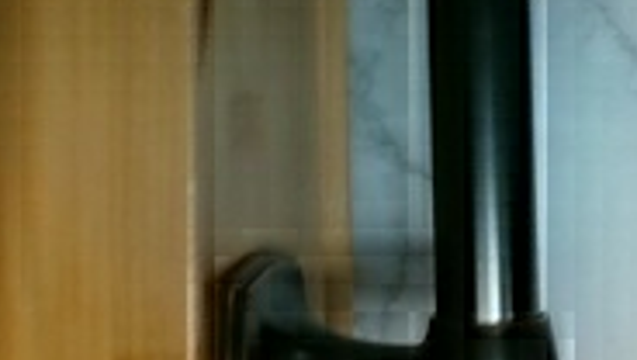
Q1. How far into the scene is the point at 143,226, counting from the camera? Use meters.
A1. It's about 0.185 meters away.

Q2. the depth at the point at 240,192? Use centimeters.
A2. 21.9 centimeters, roughly.

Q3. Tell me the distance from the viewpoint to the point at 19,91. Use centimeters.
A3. Roughly 18.9 centimeters from the viewpoint.

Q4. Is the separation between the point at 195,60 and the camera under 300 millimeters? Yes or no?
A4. Yes.

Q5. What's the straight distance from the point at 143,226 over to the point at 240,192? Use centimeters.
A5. 3.7 centimeters or so.

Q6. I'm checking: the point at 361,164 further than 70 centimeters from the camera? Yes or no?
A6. No.

